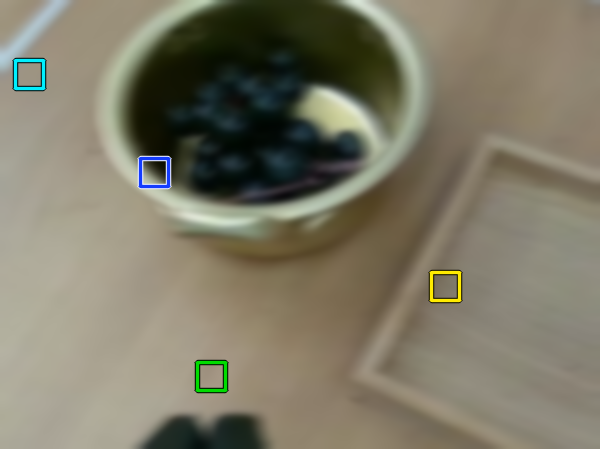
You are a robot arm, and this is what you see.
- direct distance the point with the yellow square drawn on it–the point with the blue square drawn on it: 16.1 cm
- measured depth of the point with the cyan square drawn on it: 52.1 cm
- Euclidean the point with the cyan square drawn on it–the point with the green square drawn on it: 25.3 cm
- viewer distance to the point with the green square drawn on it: 39.6 cm
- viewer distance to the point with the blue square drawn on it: 41.4 cm
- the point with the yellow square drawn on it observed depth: 40.1 cm
